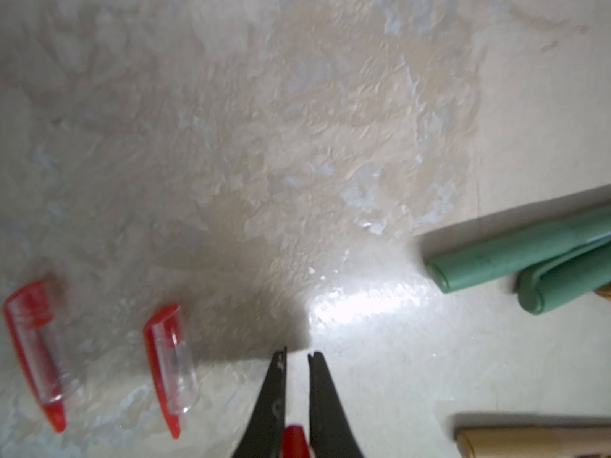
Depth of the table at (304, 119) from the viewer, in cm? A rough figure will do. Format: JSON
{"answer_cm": 8}
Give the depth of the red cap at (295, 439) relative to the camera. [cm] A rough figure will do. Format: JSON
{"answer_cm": 6}
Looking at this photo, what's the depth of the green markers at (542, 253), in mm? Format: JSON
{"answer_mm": 101}
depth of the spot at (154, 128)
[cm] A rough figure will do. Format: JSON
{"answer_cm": 7}
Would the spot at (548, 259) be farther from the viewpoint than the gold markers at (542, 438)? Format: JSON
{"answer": false}
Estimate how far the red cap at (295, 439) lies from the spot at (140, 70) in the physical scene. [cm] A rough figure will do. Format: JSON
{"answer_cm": 10}
